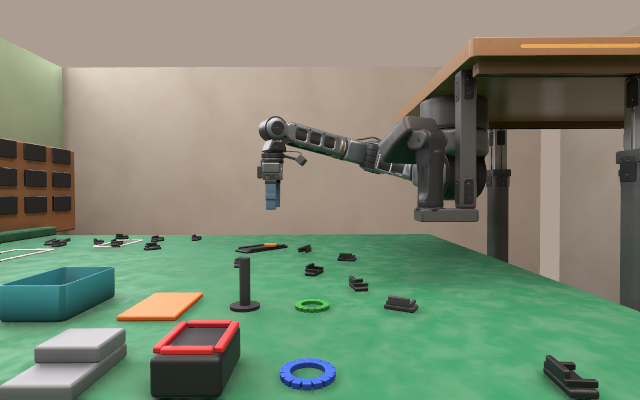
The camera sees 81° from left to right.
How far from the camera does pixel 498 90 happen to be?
0.780 meters

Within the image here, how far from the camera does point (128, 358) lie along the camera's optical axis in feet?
1.274

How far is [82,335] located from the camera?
369 mm

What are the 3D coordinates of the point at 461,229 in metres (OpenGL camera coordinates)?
(0.878, -0.183, -2.331)

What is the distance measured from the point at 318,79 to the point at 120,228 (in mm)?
1533

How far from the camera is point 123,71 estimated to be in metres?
2.312

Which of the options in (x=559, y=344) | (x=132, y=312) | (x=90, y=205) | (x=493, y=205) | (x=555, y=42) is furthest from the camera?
(x=90, y=205)

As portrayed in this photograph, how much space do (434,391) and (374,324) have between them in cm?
16.7

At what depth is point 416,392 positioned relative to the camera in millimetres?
320

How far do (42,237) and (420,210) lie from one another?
60.24 inches

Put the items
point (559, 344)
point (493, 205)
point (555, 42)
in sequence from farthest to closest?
point (493, 205) > point (555, 42) > point (559, 344)

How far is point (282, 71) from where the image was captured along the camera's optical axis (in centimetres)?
231.3

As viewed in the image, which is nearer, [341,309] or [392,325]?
[392,325]

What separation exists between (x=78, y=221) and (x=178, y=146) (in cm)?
77.6

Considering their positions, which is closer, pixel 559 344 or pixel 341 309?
pixel 559 344

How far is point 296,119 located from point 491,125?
139.5 centimetres

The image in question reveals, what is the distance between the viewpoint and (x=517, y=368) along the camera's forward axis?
36.3cm

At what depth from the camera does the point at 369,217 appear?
7.641 feet

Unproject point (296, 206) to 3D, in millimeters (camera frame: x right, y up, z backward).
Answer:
(-146, -40, -2327)

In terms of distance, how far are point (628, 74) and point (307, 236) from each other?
1091 millimetres

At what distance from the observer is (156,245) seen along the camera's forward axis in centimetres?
116.1

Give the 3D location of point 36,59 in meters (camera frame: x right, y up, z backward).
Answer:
(-1.586, 0.786, -2.102)
